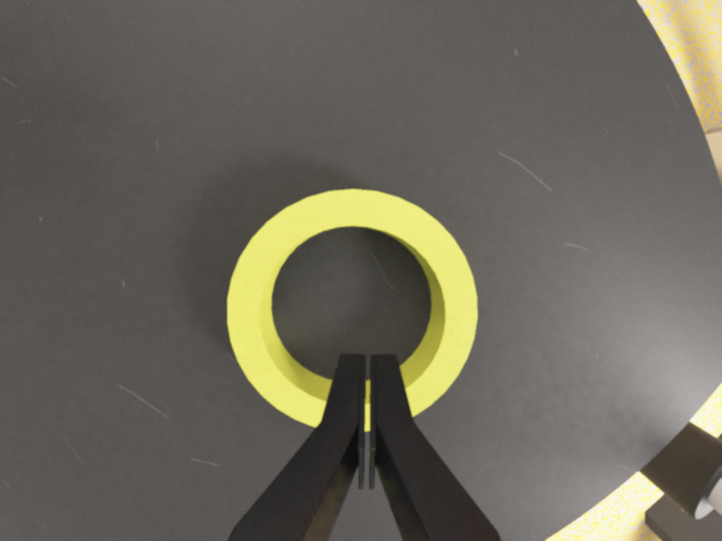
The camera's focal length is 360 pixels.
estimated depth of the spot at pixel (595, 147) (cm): 16.4
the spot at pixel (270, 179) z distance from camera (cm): 15.7
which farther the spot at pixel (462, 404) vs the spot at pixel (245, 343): spot at pixel (462, 404)
